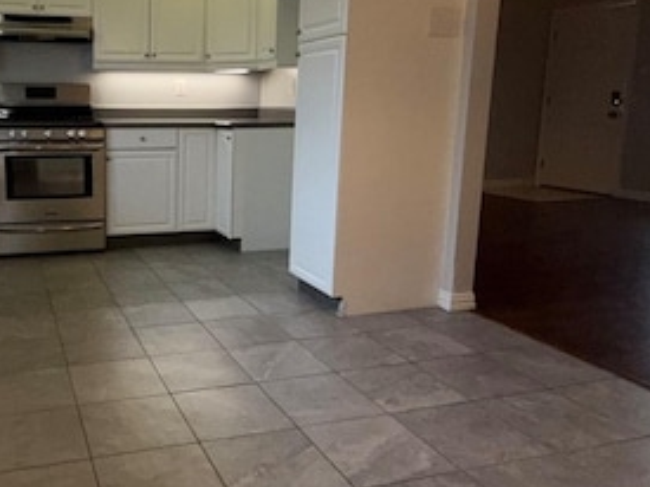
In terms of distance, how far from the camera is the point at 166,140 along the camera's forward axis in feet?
13.4

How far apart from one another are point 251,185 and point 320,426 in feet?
7.71

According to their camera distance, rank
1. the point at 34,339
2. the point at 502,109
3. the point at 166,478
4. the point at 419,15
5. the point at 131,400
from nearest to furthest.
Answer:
the point at 166,478
the point at 131,400
the point at 34,339
the point at 419,15
the point at 502,109

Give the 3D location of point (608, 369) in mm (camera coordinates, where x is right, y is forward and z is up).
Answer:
(1010, 2744, -471)

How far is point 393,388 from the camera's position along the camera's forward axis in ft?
7.79

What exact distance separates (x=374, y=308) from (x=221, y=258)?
4.11ft

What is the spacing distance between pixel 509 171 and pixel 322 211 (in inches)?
227

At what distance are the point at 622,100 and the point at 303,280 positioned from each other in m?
5.49

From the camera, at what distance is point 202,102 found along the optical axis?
4792 mm

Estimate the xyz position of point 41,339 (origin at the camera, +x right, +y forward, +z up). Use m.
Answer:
(-1.23, 2.45, -0.42)

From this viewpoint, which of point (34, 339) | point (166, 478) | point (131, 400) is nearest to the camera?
point (166, 478)

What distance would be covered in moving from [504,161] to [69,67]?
572cm

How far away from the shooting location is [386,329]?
2961mm

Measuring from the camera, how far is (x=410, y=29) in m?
2.93

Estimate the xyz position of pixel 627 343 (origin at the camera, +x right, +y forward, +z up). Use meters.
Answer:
(1.20, 3.06, -0.41)

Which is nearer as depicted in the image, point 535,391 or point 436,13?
point 535,391

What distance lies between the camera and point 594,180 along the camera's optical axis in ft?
26.0

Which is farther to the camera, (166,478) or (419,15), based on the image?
(419,15)

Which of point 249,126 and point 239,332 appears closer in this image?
point 239,332

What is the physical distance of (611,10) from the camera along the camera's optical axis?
7.51 metres

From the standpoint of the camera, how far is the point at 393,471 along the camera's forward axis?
73.1 inches

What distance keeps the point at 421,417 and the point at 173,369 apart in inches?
34.8

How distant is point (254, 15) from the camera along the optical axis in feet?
14.5
